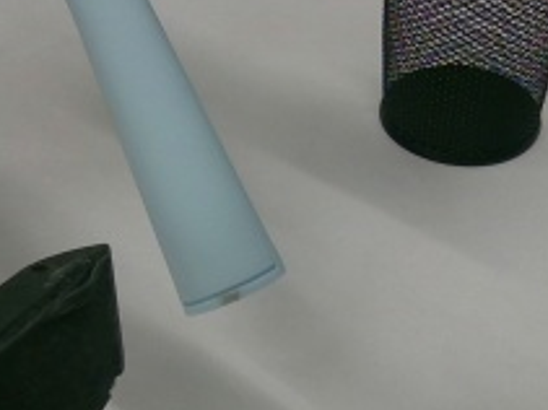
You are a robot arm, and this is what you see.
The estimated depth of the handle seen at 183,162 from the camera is 139 mm.
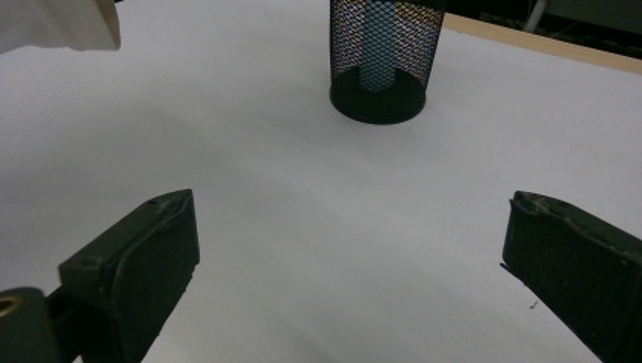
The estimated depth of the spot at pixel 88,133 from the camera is 261 mm.
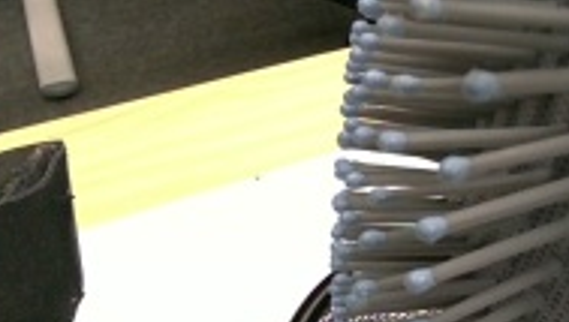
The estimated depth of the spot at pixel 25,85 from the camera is 1343 mm.
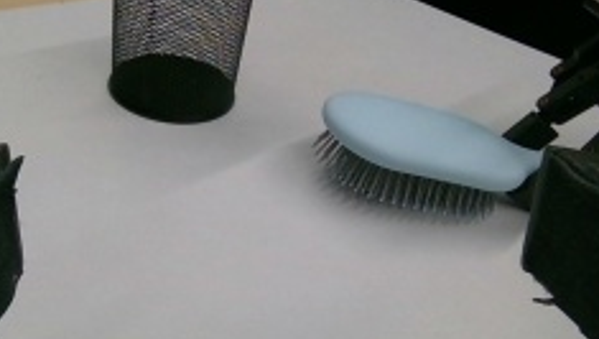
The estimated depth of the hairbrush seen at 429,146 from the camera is 301 mm.
